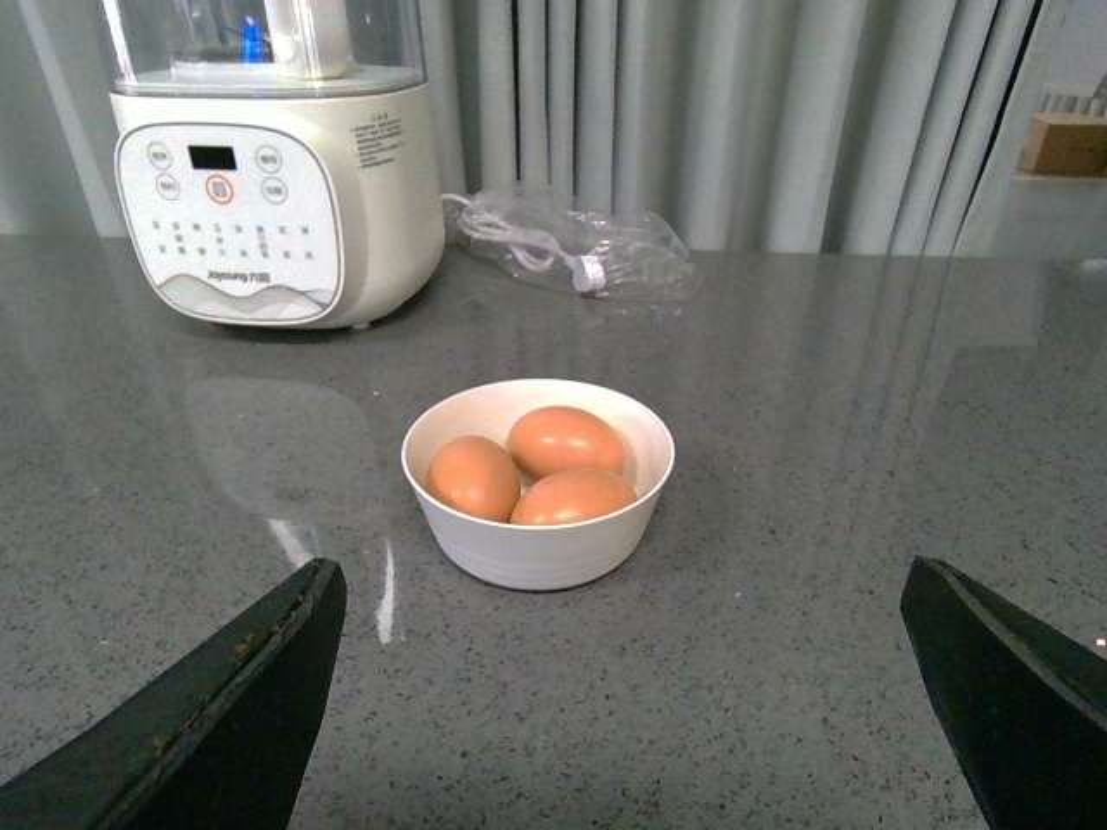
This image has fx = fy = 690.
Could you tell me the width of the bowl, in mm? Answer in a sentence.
From the image, the width of the bowl is estimated at 108 millimetres.

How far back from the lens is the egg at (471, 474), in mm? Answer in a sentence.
The camera is separated from the egg at (471, 474) by 292 millimetres.

